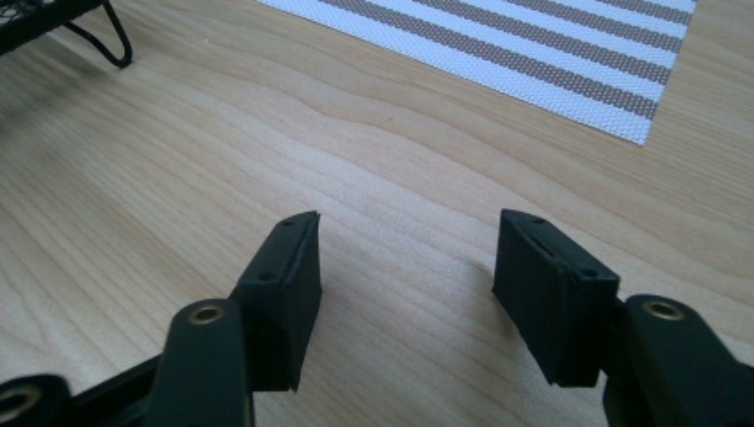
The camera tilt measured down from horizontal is 60 degrees.
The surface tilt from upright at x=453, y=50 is 90 degrees.
